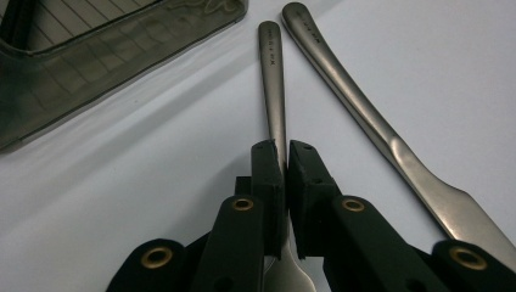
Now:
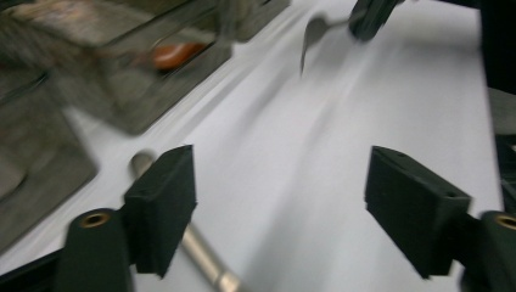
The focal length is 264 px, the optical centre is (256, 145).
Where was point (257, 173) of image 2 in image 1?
[424, 54]
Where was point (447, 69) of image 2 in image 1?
out of view
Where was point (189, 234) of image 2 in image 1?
[351, 91]
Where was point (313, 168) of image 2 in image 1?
[496, 64]
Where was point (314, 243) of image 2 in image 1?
[498, 139]
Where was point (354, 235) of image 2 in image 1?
out of view
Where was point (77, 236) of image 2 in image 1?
on the gripper
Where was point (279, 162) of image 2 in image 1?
[451, 49]
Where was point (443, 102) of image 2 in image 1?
out of view
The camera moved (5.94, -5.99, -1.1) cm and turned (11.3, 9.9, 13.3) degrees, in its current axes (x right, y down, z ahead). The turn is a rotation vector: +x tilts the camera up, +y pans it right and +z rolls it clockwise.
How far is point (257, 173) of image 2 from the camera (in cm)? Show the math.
In image 1: (424, 54)
Lens distortion: small
With the camera's turn undone = (424, 54) rotated by (-11.3, -9.9, -13.3) degrees = (343, 88)
Parallax in x = 343 - 257 = 86 px
Pixels from centre = 343 - 256 = 87 px
Depth = (focal length * move right - pixels from centre * move ahead) / parallax = (264 * 5.94 - 87 * (-1.1)) / 86 = (1568.16 - (-95.7)) / 86 = 1663.86 / 86 = 19.3 cm
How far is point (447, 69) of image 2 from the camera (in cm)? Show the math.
In image 1: out of view, so can't triangulate
Depth by eye: about 30.1 cm
